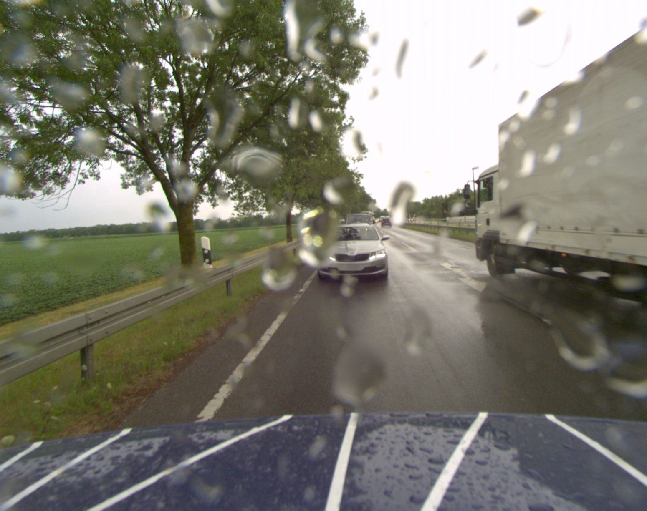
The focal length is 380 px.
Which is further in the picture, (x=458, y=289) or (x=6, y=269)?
(x=6, y=269)

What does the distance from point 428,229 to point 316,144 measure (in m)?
28.1

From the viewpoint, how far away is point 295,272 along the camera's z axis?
11992 millimetres

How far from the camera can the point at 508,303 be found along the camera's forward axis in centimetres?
672

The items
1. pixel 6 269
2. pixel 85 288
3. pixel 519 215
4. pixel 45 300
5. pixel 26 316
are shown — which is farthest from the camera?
pixel 6 269

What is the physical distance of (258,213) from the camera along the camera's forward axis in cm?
3725

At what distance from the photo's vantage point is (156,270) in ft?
78.1

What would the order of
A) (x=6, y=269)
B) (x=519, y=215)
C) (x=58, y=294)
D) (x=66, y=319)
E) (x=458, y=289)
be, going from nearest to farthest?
(x=519, y=215) < (x=458, y=289) < (x=66, y=319) < (x=58, y=294) < (x=6, y=269)

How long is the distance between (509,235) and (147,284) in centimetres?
1786

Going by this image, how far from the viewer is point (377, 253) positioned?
30.8ft

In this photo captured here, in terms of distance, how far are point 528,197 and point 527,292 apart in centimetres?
175

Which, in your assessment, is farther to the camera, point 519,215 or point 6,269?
point 6,269

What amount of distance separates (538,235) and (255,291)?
587 centimetres

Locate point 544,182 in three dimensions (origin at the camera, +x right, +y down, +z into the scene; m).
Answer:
(3.49, -1.13, 5.59)

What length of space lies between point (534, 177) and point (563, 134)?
3.66 ft

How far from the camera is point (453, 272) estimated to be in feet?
35.3

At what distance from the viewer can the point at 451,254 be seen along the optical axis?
1570 centimetres

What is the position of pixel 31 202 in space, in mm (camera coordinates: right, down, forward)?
(-8377, -1594, 11747)

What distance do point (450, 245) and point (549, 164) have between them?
15352 millimetres

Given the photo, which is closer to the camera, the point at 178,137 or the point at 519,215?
the point at 519,215

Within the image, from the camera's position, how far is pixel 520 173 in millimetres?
6982

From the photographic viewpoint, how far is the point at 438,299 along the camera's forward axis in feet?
24.2

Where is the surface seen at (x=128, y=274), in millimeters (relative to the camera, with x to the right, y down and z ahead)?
(-10839, 1004, 22727)
